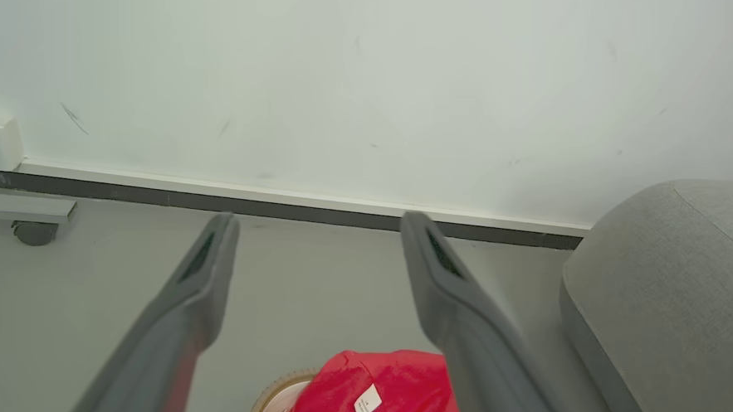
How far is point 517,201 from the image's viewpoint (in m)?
0.91

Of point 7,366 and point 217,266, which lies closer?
point 217,266

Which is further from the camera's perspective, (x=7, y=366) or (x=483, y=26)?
(x=483, y=26)

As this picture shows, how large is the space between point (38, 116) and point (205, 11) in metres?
0.37

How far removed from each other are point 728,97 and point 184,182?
1042mm

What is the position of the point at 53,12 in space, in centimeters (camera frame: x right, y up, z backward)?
(-48.0, 30.1, -54.5)

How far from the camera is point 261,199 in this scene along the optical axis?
0.80 m

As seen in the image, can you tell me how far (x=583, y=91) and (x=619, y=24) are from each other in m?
0.12

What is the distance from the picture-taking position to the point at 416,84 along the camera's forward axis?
0.71 metres

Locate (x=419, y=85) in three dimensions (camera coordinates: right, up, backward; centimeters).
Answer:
(9.1, 20.9, -71.3)

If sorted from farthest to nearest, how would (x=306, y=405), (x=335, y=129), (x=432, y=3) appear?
(x=335, y=129) > (x=432, y=3) > (x=306, y=405)

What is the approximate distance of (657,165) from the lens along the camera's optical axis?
89.6 cm

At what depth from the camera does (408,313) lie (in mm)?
737

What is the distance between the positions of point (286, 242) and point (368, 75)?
353 millimetres

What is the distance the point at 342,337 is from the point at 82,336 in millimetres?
390

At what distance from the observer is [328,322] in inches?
26.65

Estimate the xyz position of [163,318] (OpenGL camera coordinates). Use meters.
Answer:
(-0.038, -0.021, -0.072)

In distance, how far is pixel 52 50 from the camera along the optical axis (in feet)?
1.89

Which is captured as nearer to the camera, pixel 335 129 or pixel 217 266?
pixel 217 266

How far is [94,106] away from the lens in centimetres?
64.3

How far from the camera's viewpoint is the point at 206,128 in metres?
0.70

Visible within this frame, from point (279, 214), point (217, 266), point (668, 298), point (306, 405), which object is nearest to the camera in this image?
point (217, 266)

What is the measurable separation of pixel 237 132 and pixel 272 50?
0.541ft
